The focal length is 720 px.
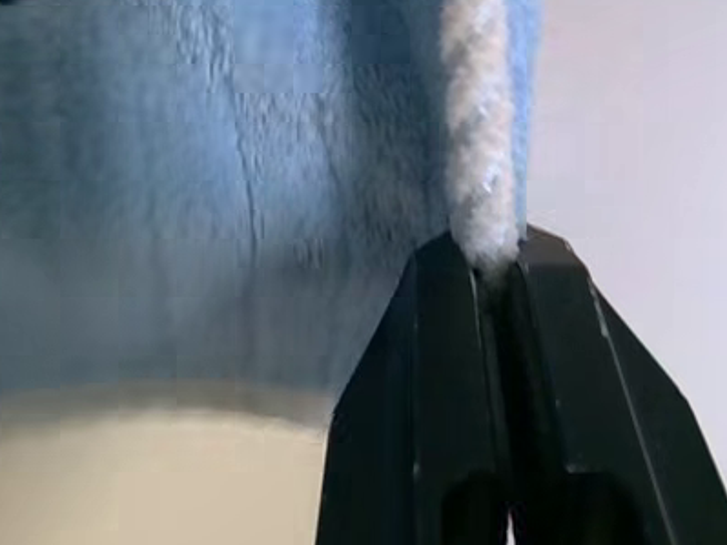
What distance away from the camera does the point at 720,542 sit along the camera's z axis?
5.9 centimetres

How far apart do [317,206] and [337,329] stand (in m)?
0.018

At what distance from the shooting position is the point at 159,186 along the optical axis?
9.9cm

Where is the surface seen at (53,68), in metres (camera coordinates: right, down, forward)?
(-0.041, -0.027, 0.095)

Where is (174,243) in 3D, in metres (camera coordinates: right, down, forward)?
(-0.027, -0.004, 0.103)

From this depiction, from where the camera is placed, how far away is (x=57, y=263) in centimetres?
10.5

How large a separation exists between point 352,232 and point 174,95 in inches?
1.19

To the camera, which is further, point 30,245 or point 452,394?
point 30,245

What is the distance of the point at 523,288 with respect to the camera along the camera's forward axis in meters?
0.073

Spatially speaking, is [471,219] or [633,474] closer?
[633,474]

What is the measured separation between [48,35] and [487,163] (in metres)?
0.061

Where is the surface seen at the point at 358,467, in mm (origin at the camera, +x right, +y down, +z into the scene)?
(0, 17, 65)

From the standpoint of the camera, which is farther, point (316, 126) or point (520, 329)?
point (316, 126)

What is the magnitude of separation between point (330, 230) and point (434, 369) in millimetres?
36

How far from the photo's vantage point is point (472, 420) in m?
0.066

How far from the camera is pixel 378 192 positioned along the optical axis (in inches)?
3.81

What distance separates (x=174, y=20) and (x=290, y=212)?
0.097ft

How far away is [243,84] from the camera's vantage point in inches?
3.74

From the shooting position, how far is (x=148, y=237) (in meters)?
0.102

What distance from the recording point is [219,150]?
0.097m

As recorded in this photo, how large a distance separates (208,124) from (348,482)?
5.3cm
